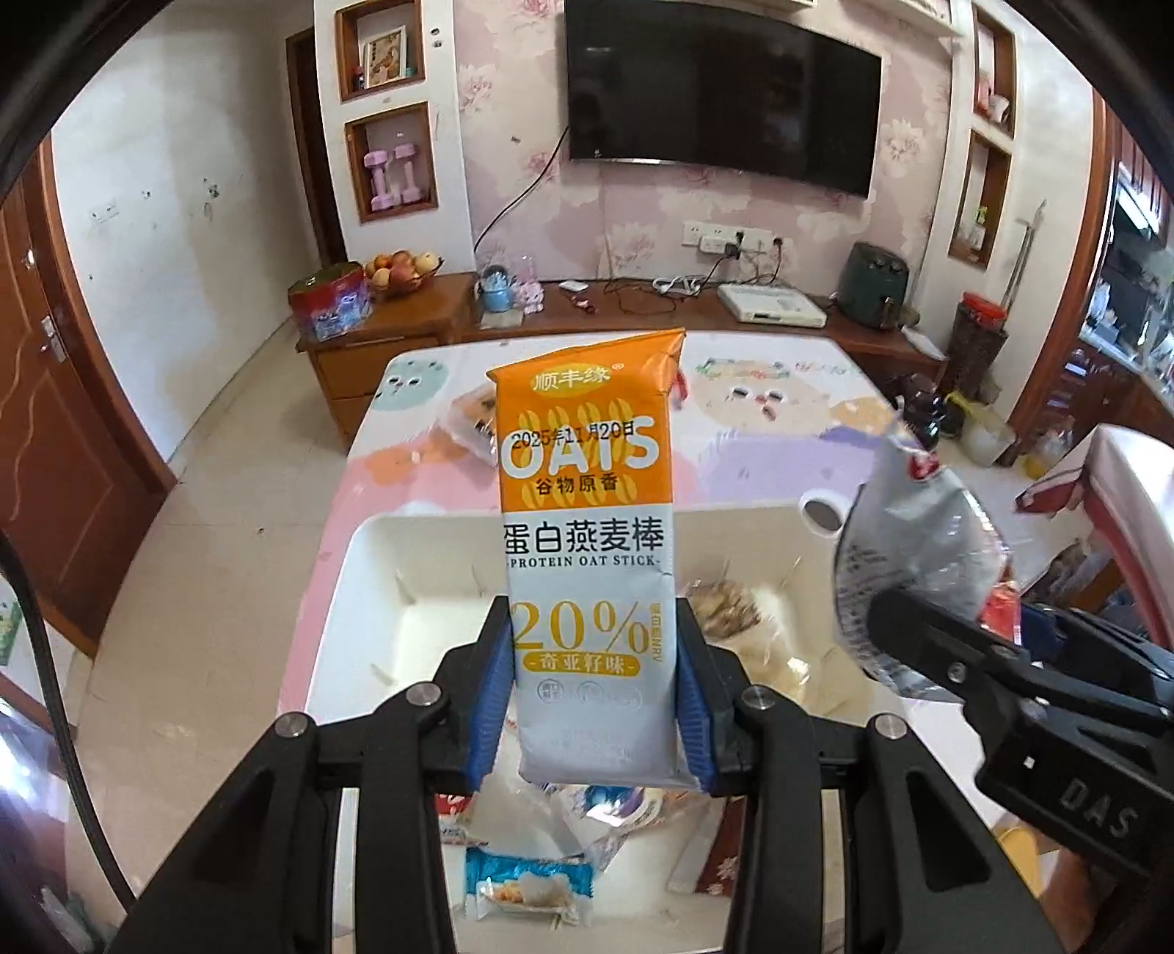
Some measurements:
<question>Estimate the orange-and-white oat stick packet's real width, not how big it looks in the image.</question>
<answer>Around 39 mm.</answer>
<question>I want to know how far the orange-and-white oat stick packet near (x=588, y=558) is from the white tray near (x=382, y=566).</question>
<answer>Around 230 mm.</answer>
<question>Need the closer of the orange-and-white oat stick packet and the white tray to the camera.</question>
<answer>The orange-and-white oat stick packet.</answer>
